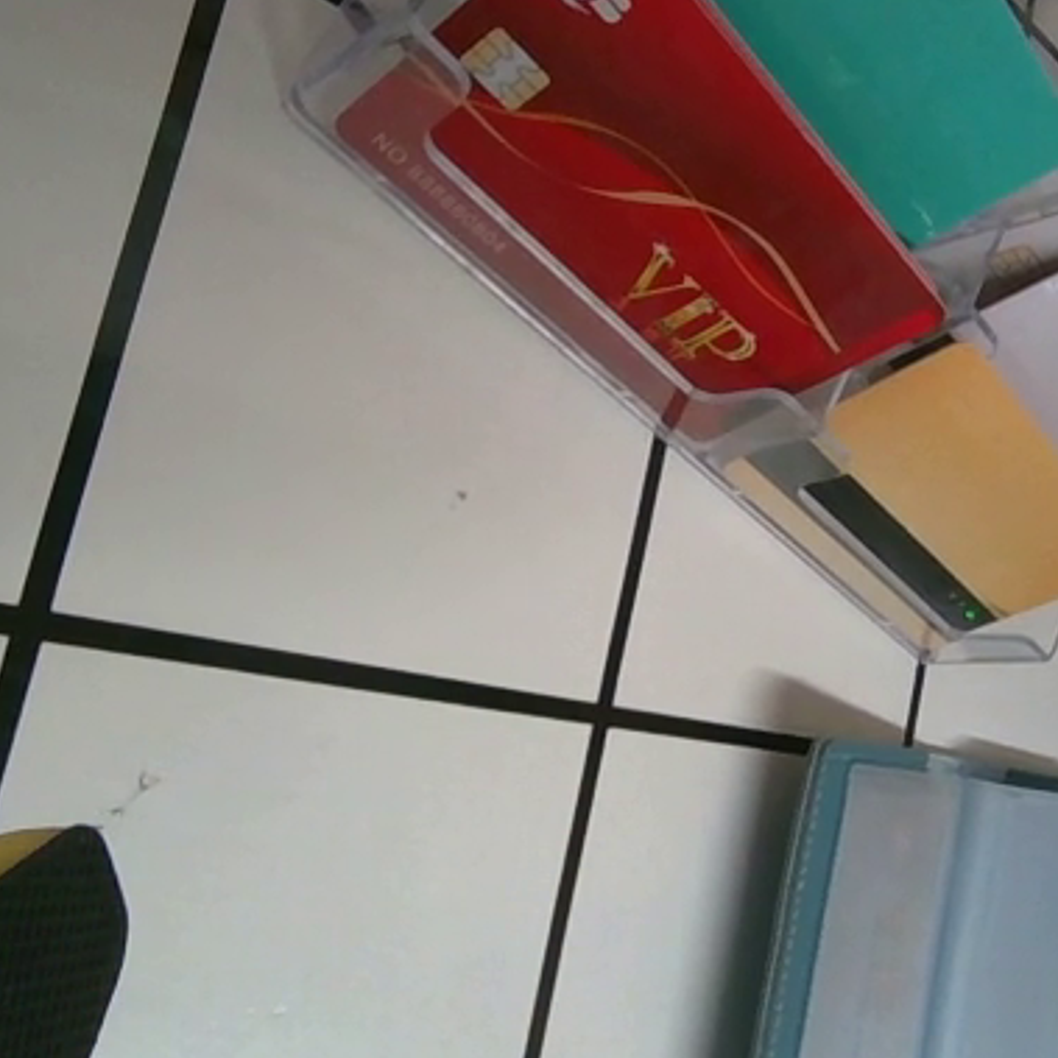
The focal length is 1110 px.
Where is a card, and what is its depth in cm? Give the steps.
Position in the image: (629, 135)
Edges: (563, 267), (781, 96)
Apparent span = sqrt((781 - 563)**2 + (267 - 96)**2) = 277 px
Real span ~ 4.4 cm
Distance from the camera = focal length * real span / apparent span = 1110 * 4.4 / 277 = 17.6 cm
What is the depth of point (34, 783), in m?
0.141
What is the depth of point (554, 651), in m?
0.196
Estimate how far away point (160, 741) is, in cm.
15.1
